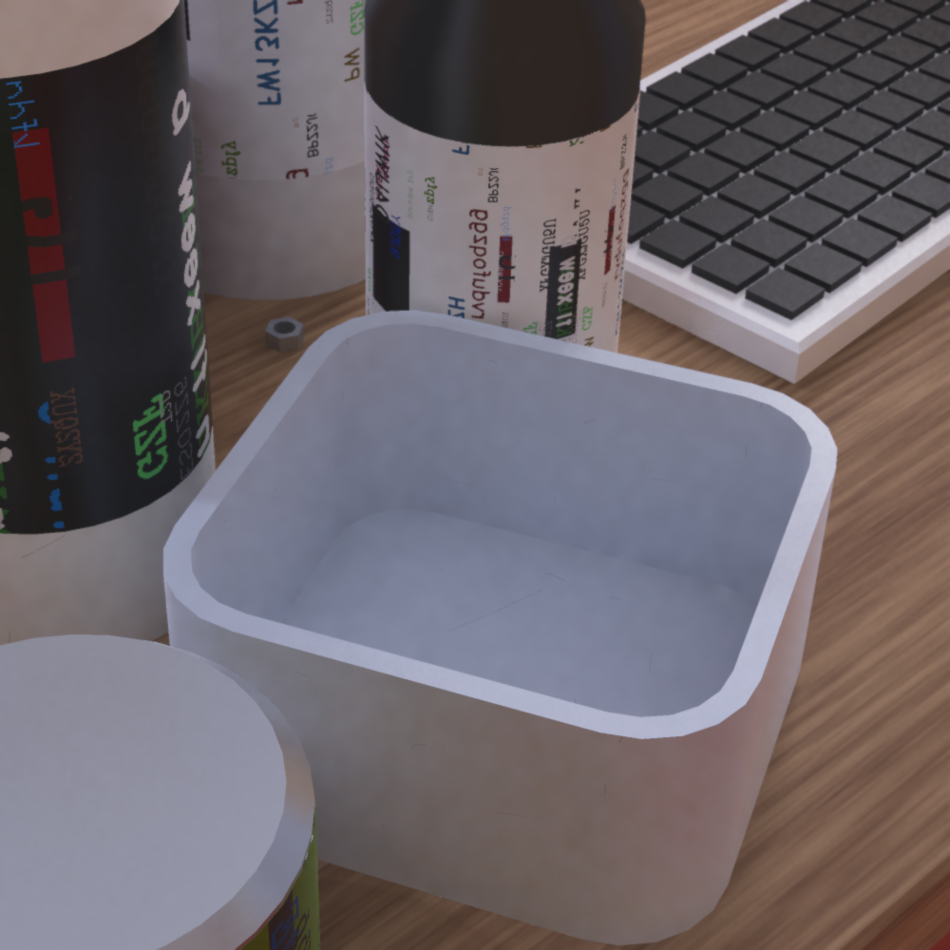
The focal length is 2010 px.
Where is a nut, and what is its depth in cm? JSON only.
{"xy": [284, 334], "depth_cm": 56.3}
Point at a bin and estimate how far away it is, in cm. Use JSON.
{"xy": [527, 581], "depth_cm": 48.8}
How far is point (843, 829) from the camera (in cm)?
43.2
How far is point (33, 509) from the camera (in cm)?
43.6
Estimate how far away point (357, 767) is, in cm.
40.0
